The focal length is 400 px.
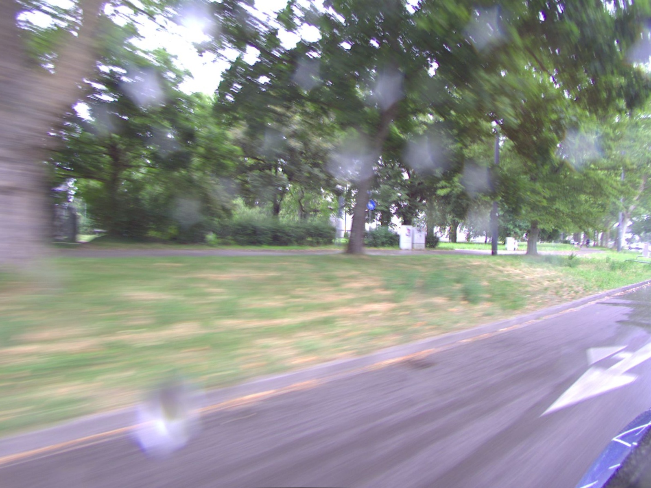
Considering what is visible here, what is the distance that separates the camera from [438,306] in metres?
8.02

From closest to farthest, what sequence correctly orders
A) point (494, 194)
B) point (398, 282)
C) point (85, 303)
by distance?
1. point (85, 303)
2. point (398, 282)
3. point (494, 194)

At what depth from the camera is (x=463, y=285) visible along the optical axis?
967 centimetres

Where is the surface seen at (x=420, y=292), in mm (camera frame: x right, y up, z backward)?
(2059, -1018, -8994)

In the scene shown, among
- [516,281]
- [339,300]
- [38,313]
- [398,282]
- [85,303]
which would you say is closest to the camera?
[38,313]

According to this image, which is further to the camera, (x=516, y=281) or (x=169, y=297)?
(x=516, y=281)

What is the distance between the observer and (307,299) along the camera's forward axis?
23.6 feet

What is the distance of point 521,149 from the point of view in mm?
14040

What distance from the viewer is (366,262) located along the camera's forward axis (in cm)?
1158

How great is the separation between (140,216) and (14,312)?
1299 cm

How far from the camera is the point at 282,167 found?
2414cm

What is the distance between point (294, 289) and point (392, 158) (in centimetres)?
824

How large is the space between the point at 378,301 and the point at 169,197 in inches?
556

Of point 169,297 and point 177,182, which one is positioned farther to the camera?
point 177,182

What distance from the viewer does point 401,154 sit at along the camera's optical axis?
1305 cm

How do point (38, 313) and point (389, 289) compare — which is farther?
point (389, 289)

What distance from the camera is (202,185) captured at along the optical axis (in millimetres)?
20002

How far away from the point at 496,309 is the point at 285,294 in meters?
4.28

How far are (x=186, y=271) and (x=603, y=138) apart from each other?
17.4 m

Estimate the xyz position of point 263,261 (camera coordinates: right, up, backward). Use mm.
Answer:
(-1531, -419, -9808)

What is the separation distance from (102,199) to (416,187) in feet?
65.1

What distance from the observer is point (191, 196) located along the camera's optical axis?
61.8ft

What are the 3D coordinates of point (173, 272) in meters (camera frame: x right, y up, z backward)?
(-2.98, -0.54, -7.76)
